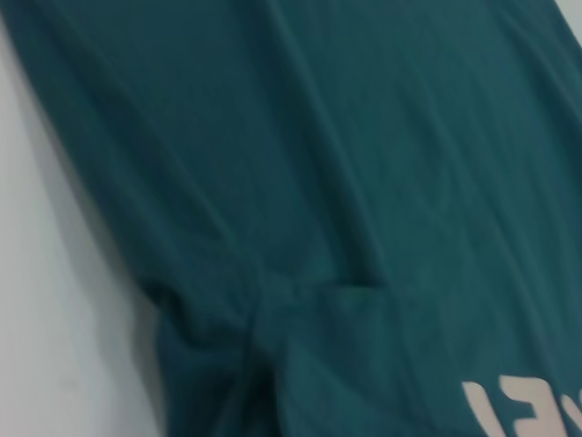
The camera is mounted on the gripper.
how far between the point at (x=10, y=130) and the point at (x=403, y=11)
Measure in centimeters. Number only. 30.0
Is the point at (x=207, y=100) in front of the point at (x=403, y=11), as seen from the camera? Yes
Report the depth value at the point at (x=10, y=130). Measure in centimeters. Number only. 25.1
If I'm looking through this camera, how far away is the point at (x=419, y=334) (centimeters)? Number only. 27.4
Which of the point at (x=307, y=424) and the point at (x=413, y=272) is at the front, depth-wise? point at (x=307, y=424)
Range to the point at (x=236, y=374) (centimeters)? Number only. 22.2
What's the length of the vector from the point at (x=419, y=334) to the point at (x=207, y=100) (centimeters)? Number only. 13.7
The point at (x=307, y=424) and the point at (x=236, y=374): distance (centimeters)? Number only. 2.9
